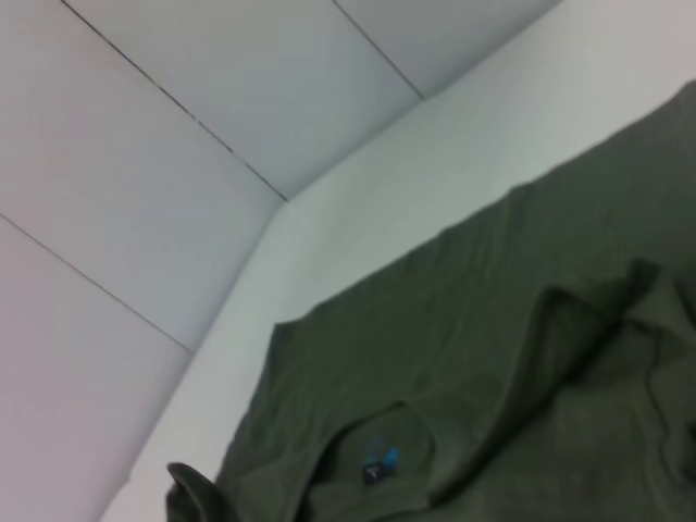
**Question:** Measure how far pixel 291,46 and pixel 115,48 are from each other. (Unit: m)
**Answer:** About 0.322 m.

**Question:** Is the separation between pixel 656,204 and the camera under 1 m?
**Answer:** yep

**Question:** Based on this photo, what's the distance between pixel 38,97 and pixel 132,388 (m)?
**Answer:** Looks like 0.474 m.

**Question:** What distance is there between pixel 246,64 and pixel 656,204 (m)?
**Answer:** It's about 0.794 m.

